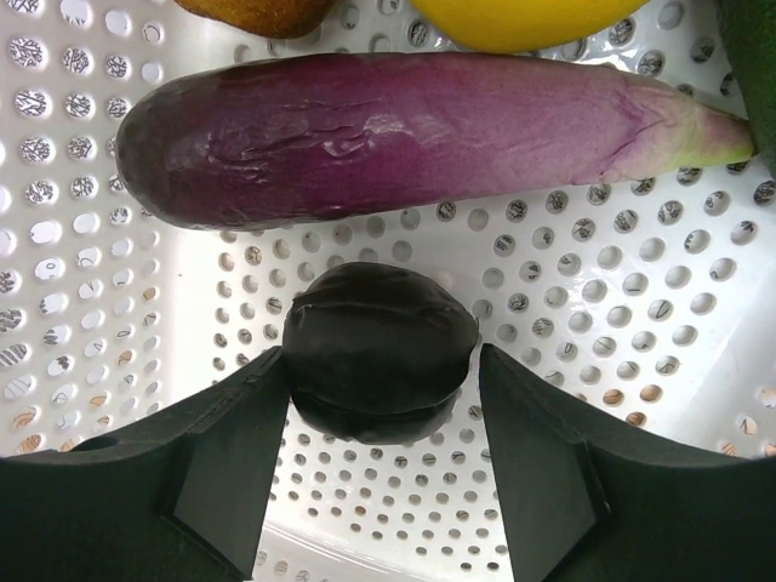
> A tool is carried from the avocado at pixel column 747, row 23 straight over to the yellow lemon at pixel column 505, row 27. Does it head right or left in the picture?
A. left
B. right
A
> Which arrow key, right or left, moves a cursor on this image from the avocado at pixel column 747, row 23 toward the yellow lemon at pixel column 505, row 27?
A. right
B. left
B
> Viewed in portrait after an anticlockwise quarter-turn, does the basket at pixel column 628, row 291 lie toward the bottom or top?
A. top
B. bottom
A
